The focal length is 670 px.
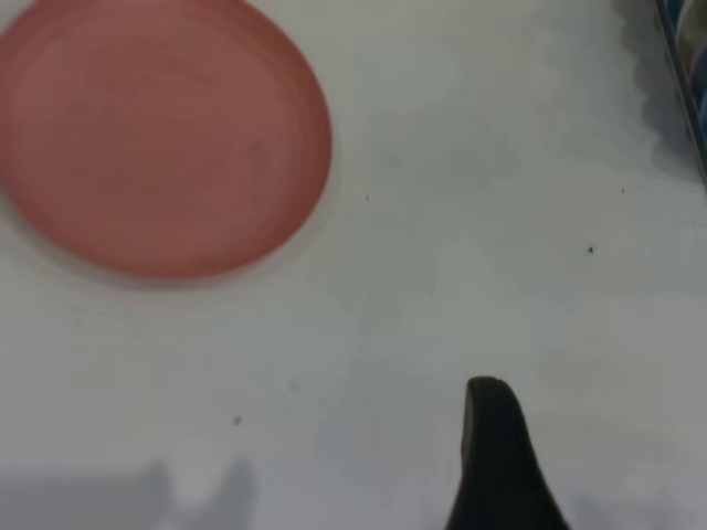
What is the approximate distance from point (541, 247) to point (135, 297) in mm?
283

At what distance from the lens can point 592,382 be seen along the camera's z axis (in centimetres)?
47.2

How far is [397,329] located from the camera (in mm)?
431

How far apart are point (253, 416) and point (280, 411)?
0.051 ft

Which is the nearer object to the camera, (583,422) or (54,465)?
(54,465)

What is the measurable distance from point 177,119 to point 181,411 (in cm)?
17.8

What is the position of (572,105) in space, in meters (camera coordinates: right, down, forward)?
(0.171, -0.135, 0.549)

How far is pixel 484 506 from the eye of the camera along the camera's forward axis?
85 millimetres

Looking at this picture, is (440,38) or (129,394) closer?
(129,394)

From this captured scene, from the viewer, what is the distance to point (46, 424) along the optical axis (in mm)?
346

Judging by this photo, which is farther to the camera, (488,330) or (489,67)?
(489,67)

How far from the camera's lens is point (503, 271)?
474mm

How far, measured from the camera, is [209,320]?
1.282ft

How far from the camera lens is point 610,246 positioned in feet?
1.693

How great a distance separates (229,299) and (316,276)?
57 millimetres

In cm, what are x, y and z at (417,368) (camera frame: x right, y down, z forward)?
(3.5, 6.0, 42.7)

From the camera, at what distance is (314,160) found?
1.441 ft

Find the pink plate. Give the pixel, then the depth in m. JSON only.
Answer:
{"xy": [156, 139], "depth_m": 0.410}
